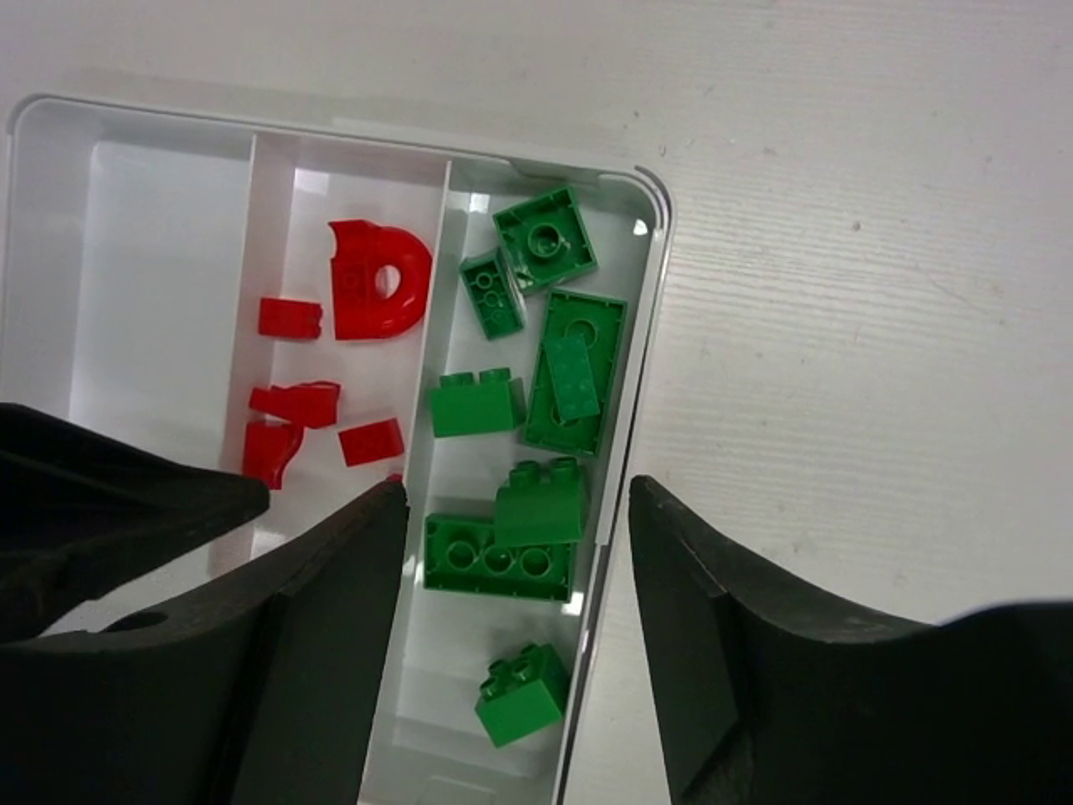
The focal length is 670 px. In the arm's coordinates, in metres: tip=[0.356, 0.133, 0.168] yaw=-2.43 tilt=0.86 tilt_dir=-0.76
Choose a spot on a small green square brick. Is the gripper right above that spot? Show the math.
Small green square brick: at (567, 353)
Where the gripper would land: (563, 447)
Offset right in the picture ≈ 0.003 m
Offset up in the picture ≈ 0.037 m
Picture right, in the arm's axes = (cos(yaw), sin(yaw)) = (cos(-2.43), sin(-2.43)) = (-0.757, -0.653)
Picture up, in the arm's axes = (-sin(yaw), cos(yaw)) = (0.653, -0.757)
Move = offset right * picture right + offset up * picture up = 0.003 * (-0.757, -0.653) + 0.037 * (0.653, -0.757) = (0.022, -0.030) m
Target = tip + move = (0.356, 0.133) + (0.022, -0.030) = (0.378, 0.103) m
Length of the move = sqrt(0.022^2 + (-0.030)^2) = 0.037 m
Lined up (within 0.02 m)? 0.037 >= 0.02, so no
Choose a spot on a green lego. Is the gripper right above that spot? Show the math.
Green lego: at (527, 688)
Where the gripper would land: (563, 447)
Offset right in the picture ≈ -0.014 m
Offset up in the picture ≈ -0.095 m
Picture right, in the arm's axes = (cos(yaw), sin(yaw)) = (cos(-2.43), sin(-2.43)) = (-0.757, -0.653)
Picture up, in the arm's axes = (-sin(yaw), cos(yaw)) = (0.653, -0.757)
Move = offset right * picture right + offset up * picture up = -0.014 * (-0.757, -0.653) + (-0.095) * (0.653, -0.757) = (-0.051, 0.081) m
Target = tip + move = (0.356, 0.133) + (-0.051, 0.081) = (0.305, 0.214) m
Length of the move = sqrt((-0.051)^2 + 0.081^2) = 0.096 m
Lined up (within 0.02 m)? 0.096 >= 0.02, so no
